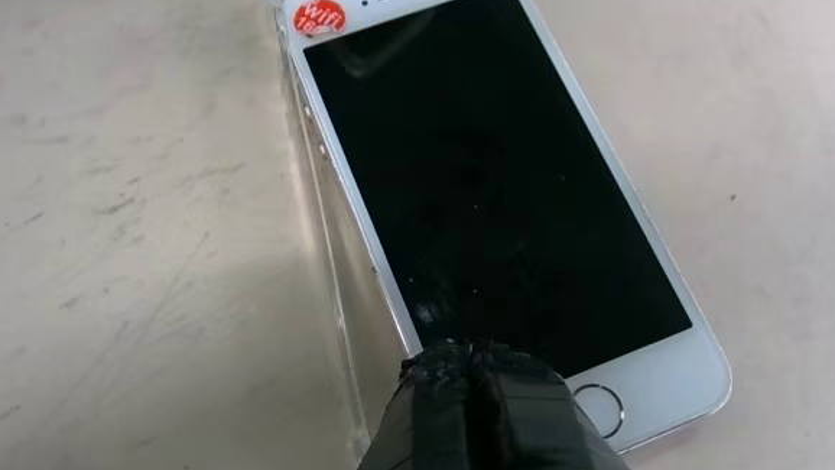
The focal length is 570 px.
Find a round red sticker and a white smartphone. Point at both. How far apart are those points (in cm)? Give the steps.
Round red sticker: pixel (322, 16), depth ~ 12.9 cm
White smartphone: pixel (506, 226), depth ~ 11.9 cm
Difference in the image plane ~ 6.4 cm
Depth difference = 12.9 - 11.9 = 1.0 cm
Straight-line distance = sqrt(difference in the image plane**2 + depth difference**2) = sqrt(6.4**2 + 1.0**2) = 6.5 cm
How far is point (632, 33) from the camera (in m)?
0.15
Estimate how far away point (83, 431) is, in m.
0.11
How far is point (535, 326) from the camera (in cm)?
11.4
